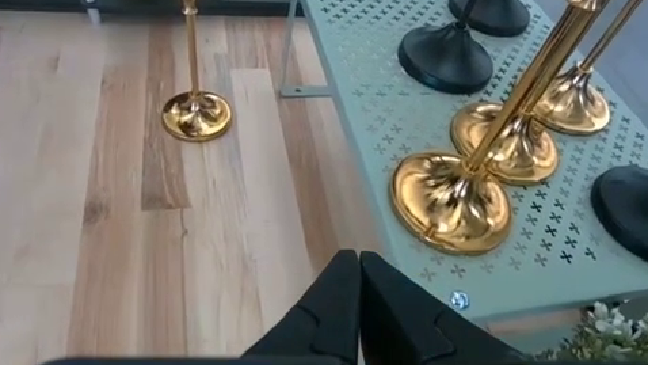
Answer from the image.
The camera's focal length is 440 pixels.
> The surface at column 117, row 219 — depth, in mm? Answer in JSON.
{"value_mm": 349}
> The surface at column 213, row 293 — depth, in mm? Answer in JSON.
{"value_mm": 325}
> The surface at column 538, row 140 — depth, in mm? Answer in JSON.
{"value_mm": 262}
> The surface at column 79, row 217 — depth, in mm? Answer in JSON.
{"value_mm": 344}
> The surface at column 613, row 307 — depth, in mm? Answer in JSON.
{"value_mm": 219}
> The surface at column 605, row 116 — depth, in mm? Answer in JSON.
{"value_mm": 301}
